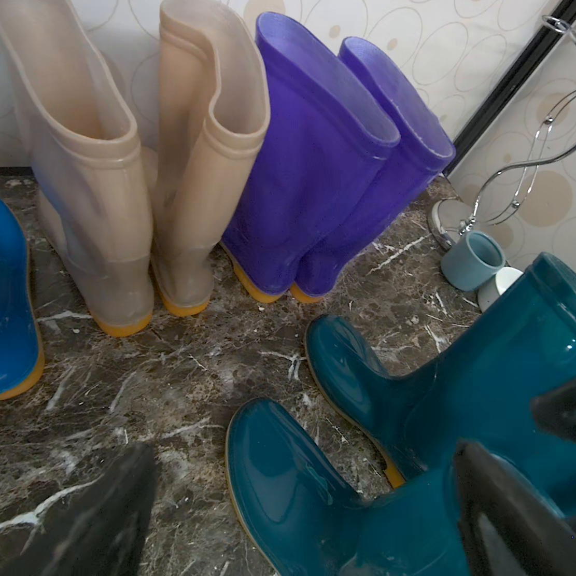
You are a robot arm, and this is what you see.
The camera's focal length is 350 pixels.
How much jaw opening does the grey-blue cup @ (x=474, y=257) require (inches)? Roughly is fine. Maybe 4in.
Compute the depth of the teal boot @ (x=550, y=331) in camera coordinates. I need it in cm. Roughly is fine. Roughly 25cm.
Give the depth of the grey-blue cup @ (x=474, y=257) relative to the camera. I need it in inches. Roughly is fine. It's about 22in away.
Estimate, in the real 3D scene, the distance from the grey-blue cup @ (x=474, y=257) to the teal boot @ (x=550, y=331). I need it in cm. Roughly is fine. The distance is about 33cm.
